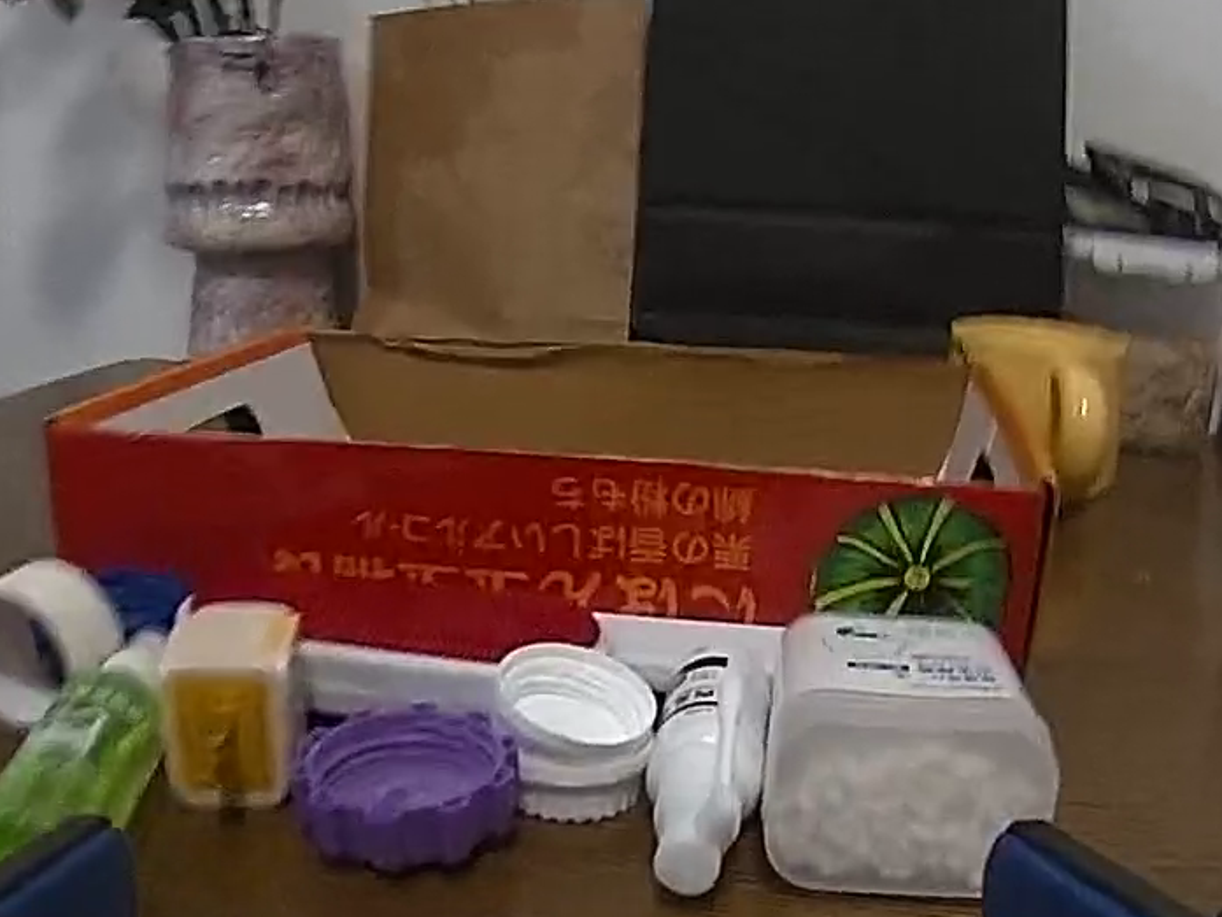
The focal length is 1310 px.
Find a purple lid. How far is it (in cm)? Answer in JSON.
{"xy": [409, 788], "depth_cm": 29.5}
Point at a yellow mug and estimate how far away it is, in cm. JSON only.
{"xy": [1052, 376], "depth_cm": 59.7}
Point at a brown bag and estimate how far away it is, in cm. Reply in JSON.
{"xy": [497, 107], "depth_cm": 83.4}
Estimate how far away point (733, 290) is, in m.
0.771
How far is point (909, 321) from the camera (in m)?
0.741
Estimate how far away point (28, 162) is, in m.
1.015
